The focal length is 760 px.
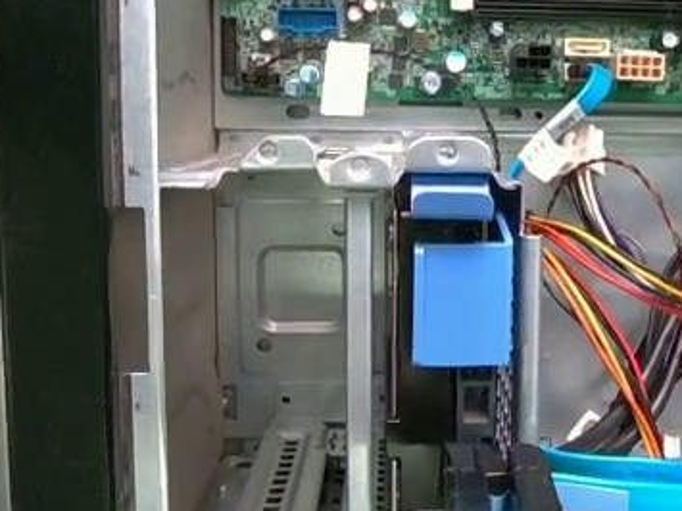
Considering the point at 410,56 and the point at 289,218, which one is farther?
the point at 289,218

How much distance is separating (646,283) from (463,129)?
0.097 metres

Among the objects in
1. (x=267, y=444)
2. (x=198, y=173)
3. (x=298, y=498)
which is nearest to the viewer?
(x=198, y=173)

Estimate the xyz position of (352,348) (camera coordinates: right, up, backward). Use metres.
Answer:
(0.003, -0.019, -0.165)

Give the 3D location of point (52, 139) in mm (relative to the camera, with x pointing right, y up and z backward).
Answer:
(-51, 21, -141)

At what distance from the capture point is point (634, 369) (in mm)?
243

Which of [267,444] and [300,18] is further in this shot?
[267,444]

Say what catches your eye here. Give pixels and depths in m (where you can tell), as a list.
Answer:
- disk (465, 294): 0.157 m
- blue flat cable (640, 492)

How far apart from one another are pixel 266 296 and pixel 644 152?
16.6 cm

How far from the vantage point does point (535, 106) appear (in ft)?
0.957

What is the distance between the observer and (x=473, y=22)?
10.99 inches

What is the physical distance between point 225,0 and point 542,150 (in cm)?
13.2

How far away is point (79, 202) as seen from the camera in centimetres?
14.3

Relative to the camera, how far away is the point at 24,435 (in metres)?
0.151

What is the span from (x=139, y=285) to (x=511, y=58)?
0.586ft

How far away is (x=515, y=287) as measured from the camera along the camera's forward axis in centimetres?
16.7

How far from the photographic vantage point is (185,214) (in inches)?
10.60

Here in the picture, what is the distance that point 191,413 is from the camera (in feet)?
0.865
